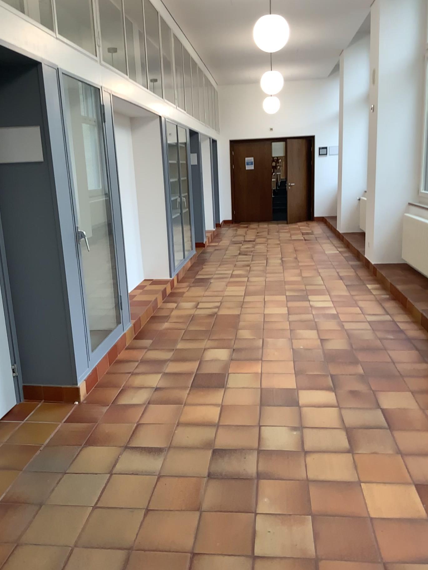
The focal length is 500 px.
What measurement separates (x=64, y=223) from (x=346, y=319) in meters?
2.84

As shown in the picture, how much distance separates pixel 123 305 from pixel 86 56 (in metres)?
2.06

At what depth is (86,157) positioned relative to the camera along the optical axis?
4183 mm

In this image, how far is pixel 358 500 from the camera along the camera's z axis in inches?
90.1

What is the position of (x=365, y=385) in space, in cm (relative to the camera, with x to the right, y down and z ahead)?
(104, 69, 343)

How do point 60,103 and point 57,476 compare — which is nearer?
point 57,476

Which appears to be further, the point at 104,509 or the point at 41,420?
the point at 41,420

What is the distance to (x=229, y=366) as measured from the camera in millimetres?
3864

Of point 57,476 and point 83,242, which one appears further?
point 83,242

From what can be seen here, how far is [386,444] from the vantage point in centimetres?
271

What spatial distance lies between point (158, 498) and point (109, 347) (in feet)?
6.32

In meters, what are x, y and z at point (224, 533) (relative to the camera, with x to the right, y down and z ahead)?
(0.04, 1.05, 2.13)

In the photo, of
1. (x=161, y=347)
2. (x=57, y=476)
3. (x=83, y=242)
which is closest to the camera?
(x=57, y=476)

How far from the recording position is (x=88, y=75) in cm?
362

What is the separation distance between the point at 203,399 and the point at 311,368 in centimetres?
91

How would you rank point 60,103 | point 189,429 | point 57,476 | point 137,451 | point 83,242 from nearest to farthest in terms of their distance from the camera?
point 57,476
point 137,451
point 189,429
point 60,103
point 83,242

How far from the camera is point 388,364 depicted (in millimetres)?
3771

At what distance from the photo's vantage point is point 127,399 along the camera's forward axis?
133 inches

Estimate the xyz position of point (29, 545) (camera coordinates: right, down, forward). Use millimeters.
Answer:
(-767, 1081, 2103)

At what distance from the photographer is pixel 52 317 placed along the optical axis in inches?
131

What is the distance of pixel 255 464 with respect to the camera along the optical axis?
2.58 m

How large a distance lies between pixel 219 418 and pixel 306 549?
3.69 feet

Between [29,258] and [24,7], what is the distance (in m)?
2.07
